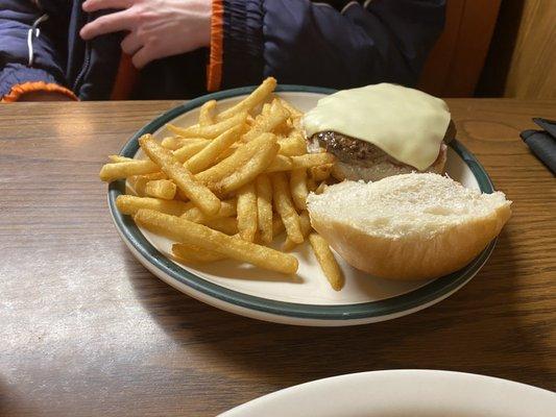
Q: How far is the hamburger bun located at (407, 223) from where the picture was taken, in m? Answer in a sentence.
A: The distance from the camera to the hamburger bun located at (407, 223) is 0.531 m.
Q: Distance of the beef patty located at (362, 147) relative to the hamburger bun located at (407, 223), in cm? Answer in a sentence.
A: The beef patty located at (362, 147) lies at a distance from the hamburger bun located at (407, 223) of about 11.4 cm.
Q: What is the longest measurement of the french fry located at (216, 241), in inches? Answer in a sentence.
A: The span of the french fry located at (216, 241) along its longest direction is 4.1 in.
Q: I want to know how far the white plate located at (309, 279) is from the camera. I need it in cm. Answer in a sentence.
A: The estimated depth of the white plate located at (309, 279) from the camera is 57.0 cm.
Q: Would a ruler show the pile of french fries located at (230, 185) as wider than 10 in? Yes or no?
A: No.
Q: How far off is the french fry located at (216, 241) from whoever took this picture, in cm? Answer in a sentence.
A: Along the camera's viewing axis, the french fry located at (216, 241) is 55.4 cm out.
